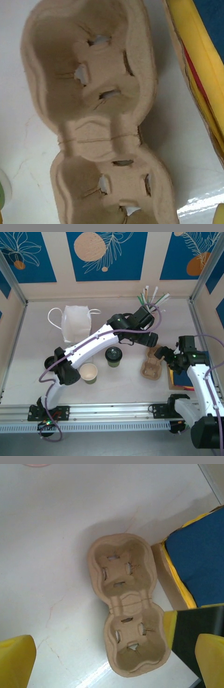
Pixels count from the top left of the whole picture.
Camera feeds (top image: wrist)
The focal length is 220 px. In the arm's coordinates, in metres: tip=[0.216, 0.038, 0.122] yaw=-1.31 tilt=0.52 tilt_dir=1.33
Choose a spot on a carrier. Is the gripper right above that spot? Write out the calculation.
Carrier: at (100, 135)
Where the gripper would land: (150, 165)
Offset right in the image: about -0.038 m
Offset up in the image: about 0.017 m
Image right, in the arm's axes = (cos(yaw), sin(yaw)) = (cos(-1.31), sin(-1.31)) = (0.258, -0.966)
Image up, in the arm's axes = (-sin(yaw), cos(yaw)) = (0.966, 0.258)
Move = offset right * image right + offset up * image up = -0.038 * (0.258, -0.966) + 0.017 * (0.966, 0.258) = (0.007, 0.041) m
Goal = tip + move = (0.216, 0.038) + (0.007, 0.041) = (0.223, 0.079) m
Distance to move = sqrt(0.007^2 + 0.041^2) = 0.042 m
Lined up (within 0.02 m)? 0.042 >= 0.02, so no
